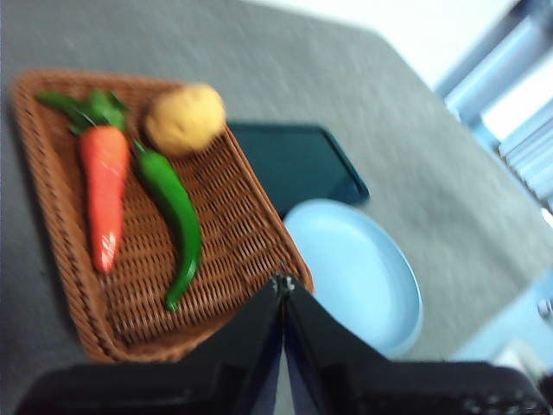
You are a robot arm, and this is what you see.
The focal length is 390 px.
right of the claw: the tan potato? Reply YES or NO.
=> NO
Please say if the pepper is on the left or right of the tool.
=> left
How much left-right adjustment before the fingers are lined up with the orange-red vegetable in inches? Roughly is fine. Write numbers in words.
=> six inches left
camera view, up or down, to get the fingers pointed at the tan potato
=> up
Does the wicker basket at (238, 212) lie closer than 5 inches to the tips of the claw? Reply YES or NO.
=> NO
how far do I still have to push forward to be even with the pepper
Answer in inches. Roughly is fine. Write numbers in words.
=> nine inches
